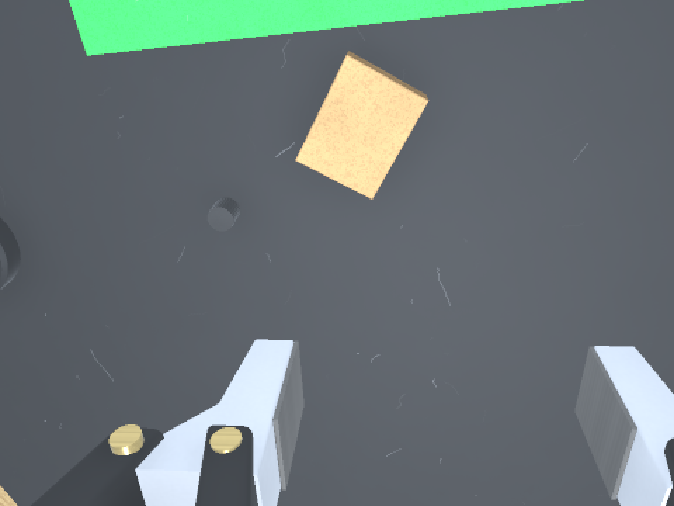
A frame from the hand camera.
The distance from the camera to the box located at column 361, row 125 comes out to 36.9 cm.
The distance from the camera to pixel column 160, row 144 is 41.1 cm.
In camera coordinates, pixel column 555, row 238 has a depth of 42.1 cm.
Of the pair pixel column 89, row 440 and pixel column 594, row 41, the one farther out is pixel column 89, row 440.
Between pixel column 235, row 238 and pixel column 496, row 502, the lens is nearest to pixel column 235, row 238.
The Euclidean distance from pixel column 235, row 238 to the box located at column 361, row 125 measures 14.7 cm.
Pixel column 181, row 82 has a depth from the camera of 38.9 cm.
